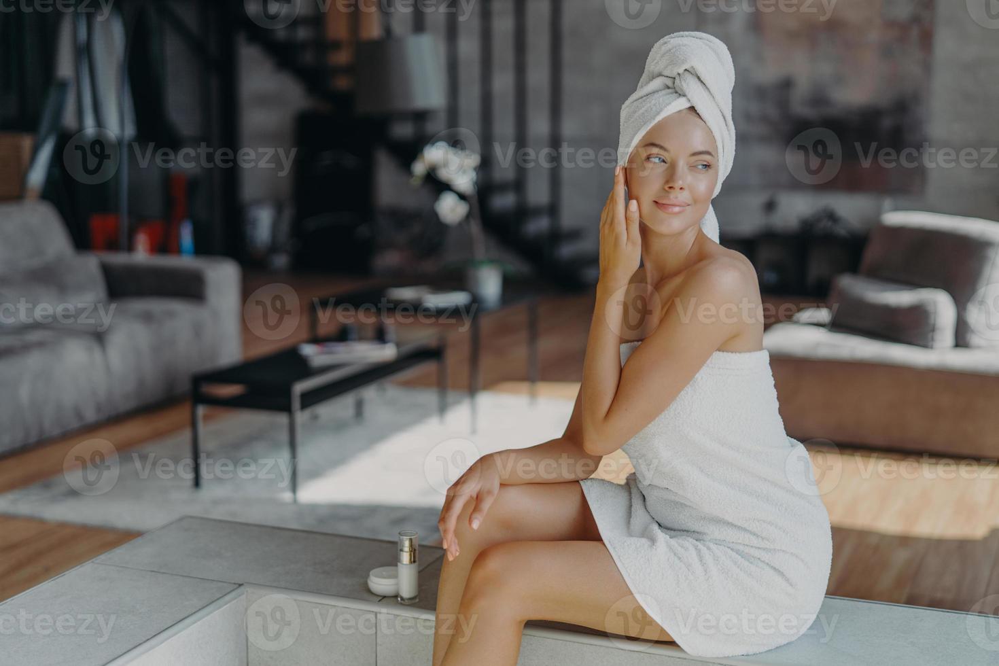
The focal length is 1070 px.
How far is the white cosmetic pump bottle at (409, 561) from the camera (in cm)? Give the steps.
Opposite edges: (407, 529), (407, 602)
True size ≈ 13.0 cm
Size in pixels = 602 - 529 = 73 px
Distance from the camera = focal length × true size / size in pixels = 1070 × 13.0 / 73 = 190.5 cm
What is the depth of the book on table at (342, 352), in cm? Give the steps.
Opposite edges: (300, 354), (398, 350)
True size ≈ 34.7 cm
Size in pixels = √((398 - 300)² + (354 - 350)²) = 98 px
Distance from the camera = focal length × true size / size in pixels = 1070 × 34.7 / 98 = 378.9 cm
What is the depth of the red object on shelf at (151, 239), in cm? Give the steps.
Opposite edges: (149, 220), (149, 254)
True size ≈ 24.7 cm
Size in pixels = 254 - 220 = 34 px
Distance from the camera = focal length × true size / size in pixels = 1070 × 24.7 / 34 = 777.3 cm
